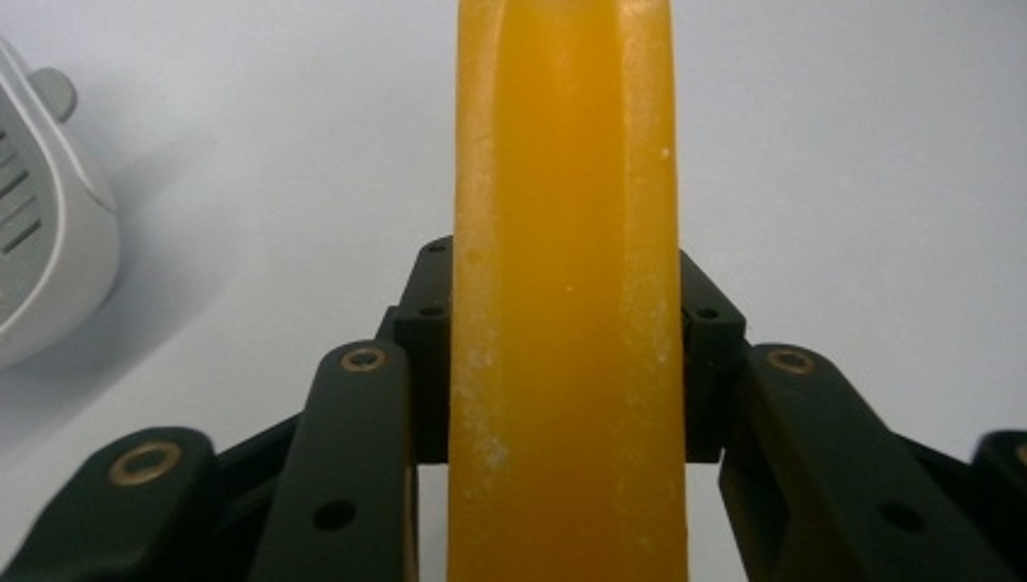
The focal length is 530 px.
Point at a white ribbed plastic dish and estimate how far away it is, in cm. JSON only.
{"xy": [42, 263], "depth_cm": 15.0}
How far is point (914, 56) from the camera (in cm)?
25.1
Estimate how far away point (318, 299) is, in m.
0.20
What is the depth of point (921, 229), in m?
0.23
